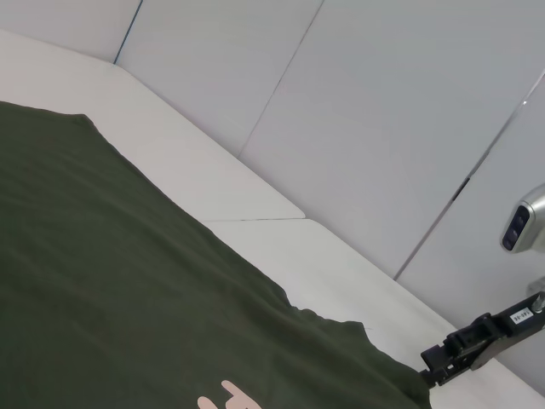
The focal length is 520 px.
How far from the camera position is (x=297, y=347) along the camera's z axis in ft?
1.592

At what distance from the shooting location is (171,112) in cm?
103.7

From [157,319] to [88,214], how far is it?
0.152m

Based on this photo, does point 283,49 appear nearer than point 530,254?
No

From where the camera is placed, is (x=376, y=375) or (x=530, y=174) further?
(x=530, y=174)

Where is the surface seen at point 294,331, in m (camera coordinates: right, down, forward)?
(0.026, 0.118, 0.496)

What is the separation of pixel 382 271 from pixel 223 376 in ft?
1.679

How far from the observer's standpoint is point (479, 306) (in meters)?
0.788

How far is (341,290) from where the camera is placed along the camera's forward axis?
0.693 m

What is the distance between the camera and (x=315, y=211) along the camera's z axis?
0.928 metres

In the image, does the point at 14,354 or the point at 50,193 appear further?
the point at 50,193

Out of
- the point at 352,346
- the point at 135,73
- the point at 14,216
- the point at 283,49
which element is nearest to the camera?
the point at 14,216

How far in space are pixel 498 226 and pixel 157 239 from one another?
1.677 feet

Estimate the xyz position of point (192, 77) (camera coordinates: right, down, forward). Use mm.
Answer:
(-152, -266, 1056)

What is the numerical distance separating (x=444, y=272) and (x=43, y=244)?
0.604 meters

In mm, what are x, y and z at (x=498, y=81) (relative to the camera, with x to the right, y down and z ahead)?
(339, -186, 768)

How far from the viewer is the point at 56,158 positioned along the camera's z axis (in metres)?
0.584

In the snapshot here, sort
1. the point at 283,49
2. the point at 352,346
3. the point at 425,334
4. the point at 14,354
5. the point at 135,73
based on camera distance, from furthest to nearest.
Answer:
the point at 135,73 → the point at 283,49 → the point at 425,334 → the point at 352,346 → the point at 14,354

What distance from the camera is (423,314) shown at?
2.537 ft

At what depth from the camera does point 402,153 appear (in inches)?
33.25

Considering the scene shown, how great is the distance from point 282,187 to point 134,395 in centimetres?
65.2

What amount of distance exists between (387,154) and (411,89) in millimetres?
110

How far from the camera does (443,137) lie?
0.811 meters
